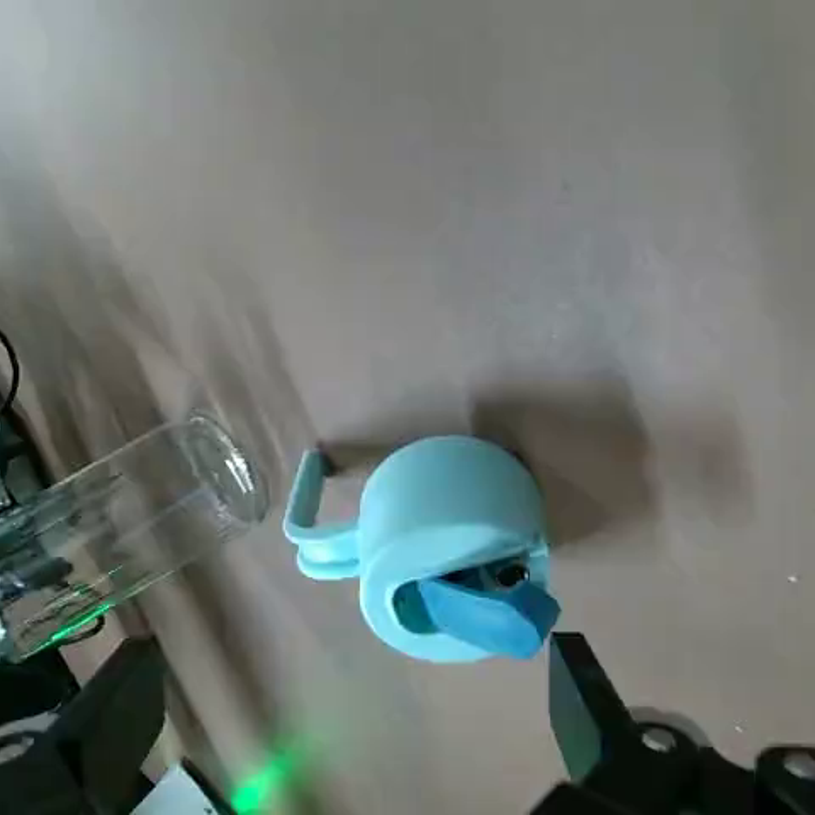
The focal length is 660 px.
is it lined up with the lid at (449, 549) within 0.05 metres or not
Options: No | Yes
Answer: Yes
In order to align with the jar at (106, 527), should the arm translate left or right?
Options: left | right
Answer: left
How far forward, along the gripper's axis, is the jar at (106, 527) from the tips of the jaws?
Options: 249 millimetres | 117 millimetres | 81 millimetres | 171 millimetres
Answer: 171 millimetres
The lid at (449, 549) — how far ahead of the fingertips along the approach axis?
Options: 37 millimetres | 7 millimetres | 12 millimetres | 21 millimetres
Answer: 37 millimetres
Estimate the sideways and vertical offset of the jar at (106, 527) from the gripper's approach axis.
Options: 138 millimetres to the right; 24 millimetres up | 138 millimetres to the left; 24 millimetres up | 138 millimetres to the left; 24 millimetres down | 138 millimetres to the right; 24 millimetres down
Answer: 138 millimetres to the left; 24 millimetres down
